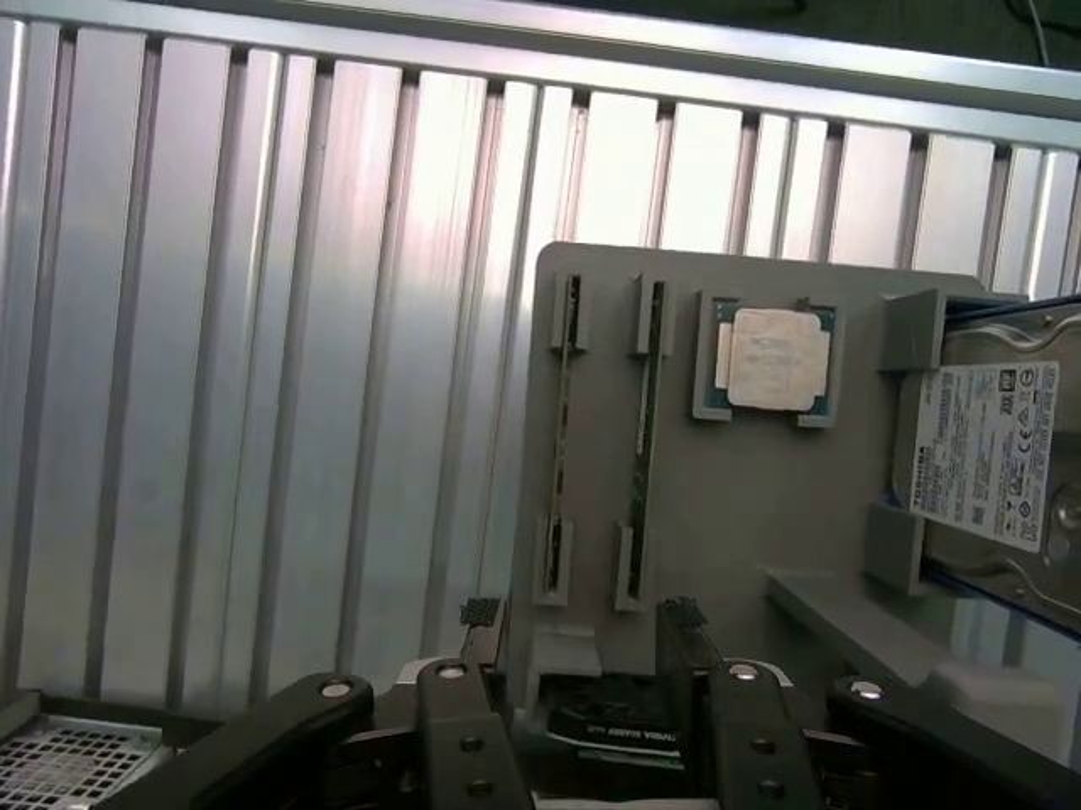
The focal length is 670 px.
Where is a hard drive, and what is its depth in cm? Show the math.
Pixel: (988, 422)
Opposite edges: (986, 311), (986, 594)
Span in the image = 594 - 311 = 283 px
Physical span ≈ 10.6 cm
Depth = focal length × physical span / span in the image = 670 × 10.6 / 283 = 25.1 cm
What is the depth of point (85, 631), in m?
0.31
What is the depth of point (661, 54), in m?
0.31
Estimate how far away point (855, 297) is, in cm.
30.2
